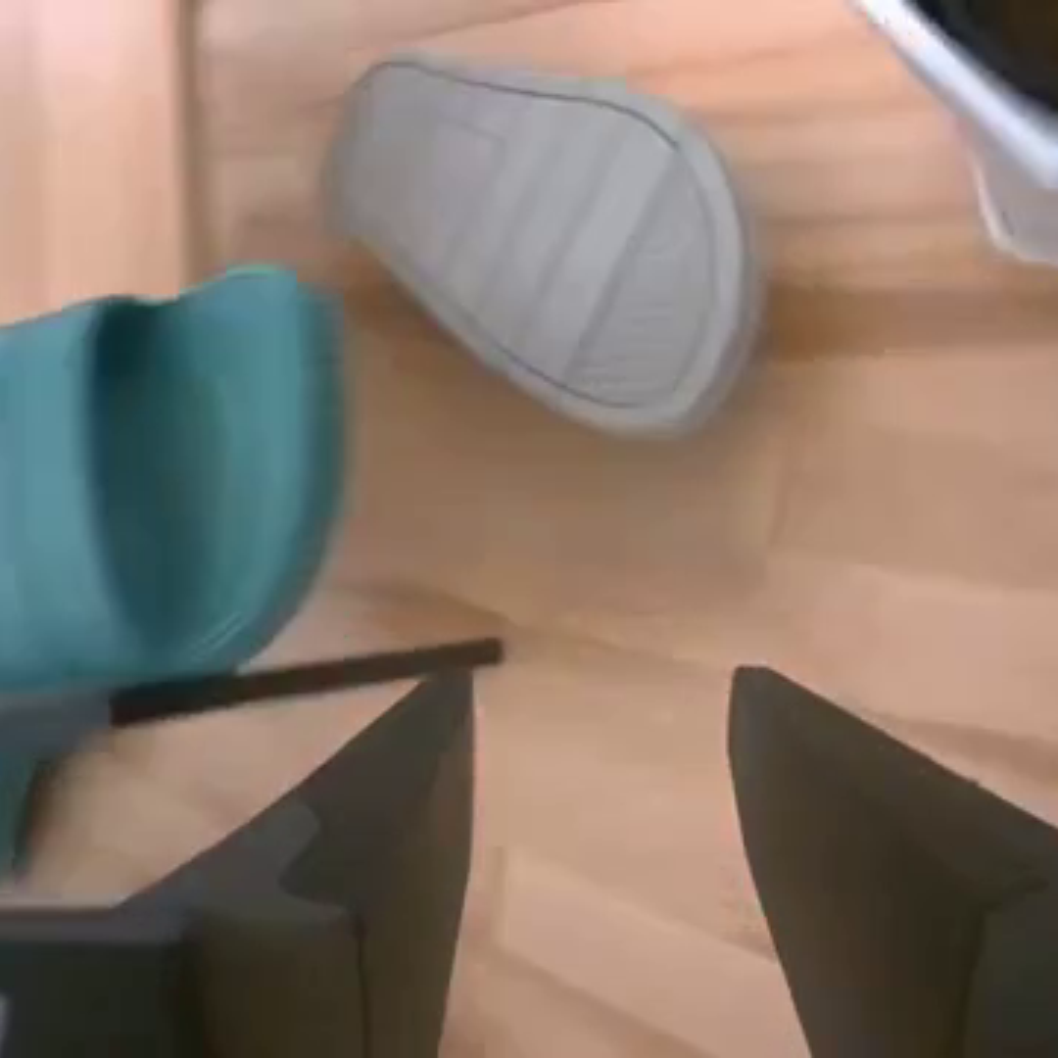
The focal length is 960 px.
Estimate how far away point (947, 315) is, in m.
0.308
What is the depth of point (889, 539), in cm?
31.4
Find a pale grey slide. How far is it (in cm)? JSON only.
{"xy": [536, 195], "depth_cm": 32.2}
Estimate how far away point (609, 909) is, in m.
0.364
